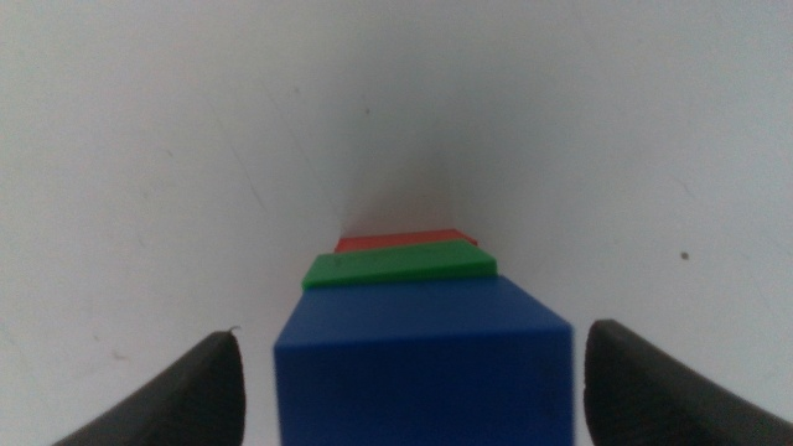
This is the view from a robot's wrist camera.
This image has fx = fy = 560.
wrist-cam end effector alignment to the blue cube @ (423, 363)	2 mm to the right; 3 mm up
